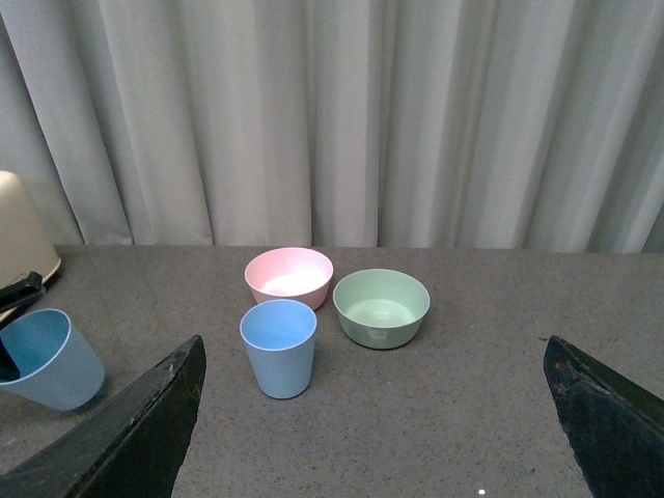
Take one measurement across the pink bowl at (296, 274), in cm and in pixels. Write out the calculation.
Actual size ≈ 11.7 cm
Edges: (245, 271), (329, 280)
Size in pixels = √((329 - 245)² + (280 - 271)²) = 84 px
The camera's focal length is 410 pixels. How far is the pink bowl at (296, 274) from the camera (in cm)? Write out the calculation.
Depth = focal length · actual size / size in pixels = 410 · 11.7 / 84 = 57.1 cm
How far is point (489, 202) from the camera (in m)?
0.70
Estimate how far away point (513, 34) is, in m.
0.57
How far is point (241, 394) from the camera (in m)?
0.44
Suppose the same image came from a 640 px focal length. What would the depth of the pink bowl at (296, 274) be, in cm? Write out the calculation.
Depth = focal length · actual size / size in pixels = 640 · 11.7 / 84 = 89.1 cm
